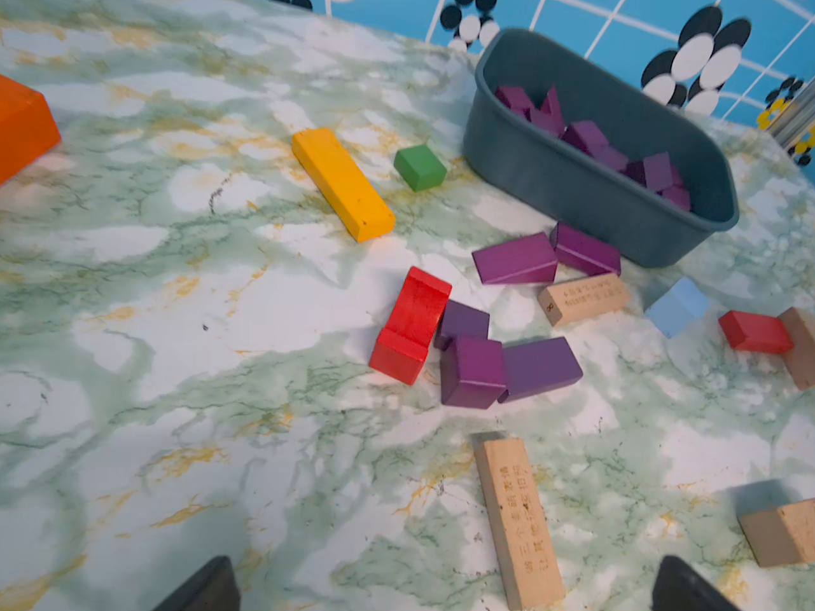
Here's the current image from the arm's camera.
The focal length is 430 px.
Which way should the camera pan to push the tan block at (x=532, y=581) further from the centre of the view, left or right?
left

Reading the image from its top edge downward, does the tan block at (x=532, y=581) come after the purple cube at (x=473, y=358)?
yes

